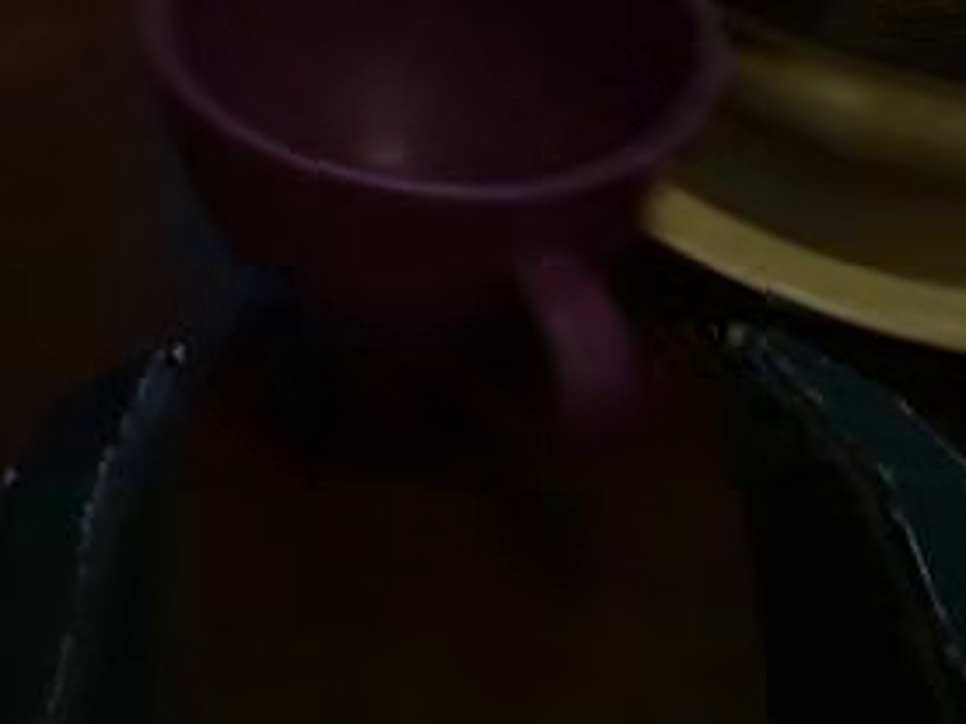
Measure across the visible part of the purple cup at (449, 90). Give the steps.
Physical size: about 9.0 cm
Endpoints: (159, 90), (719, 90)
Size in the image = 719 - 159 = 560 px
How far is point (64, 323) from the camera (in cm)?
27.3
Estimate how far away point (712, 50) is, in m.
0.24
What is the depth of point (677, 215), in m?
0.29
